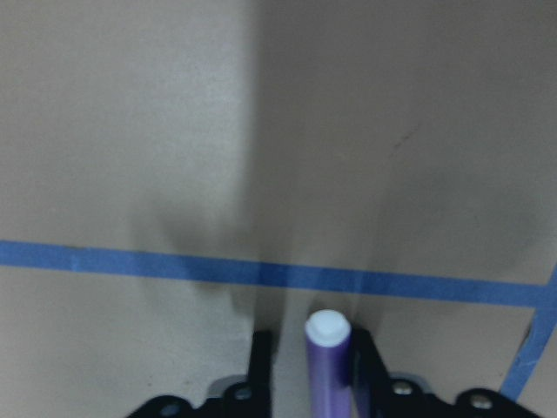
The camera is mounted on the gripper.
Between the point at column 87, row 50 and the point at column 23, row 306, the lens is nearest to the point at column 87, row 50.
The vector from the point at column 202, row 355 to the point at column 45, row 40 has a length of 117mm.
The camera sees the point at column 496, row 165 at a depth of 126mm.
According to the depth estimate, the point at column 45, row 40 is 108mm from the camera.
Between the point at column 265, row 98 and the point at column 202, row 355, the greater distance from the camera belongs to the point at column 202, row 355.
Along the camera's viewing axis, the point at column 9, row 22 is 106mm out.
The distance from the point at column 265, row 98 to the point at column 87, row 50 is 50mm.
